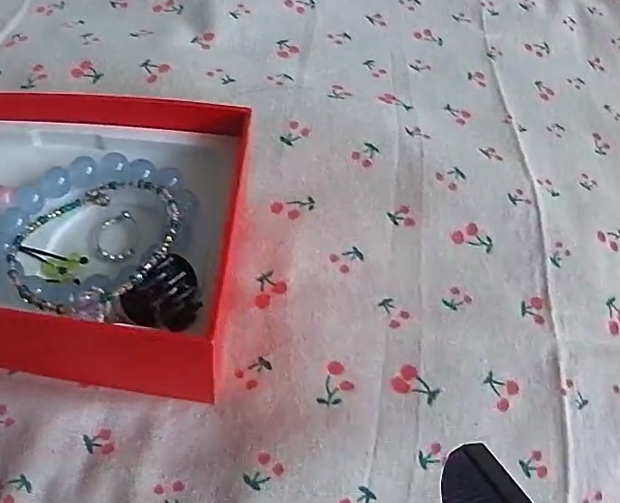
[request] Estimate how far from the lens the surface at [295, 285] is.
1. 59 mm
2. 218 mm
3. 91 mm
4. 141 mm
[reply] 2
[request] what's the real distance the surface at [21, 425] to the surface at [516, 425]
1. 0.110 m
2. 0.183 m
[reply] 2
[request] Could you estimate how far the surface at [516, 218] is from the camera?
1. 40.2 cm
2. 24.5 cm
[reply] 2
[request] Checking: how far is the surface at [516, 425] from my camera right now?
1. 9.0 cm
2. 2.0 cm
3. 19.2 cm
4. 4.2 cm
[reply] 3
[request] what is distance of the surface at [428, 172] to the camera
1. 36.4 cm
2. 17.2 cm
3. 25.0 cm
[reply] 3
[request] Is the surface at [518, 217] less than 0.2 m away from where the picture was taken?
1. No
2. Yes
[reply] 1
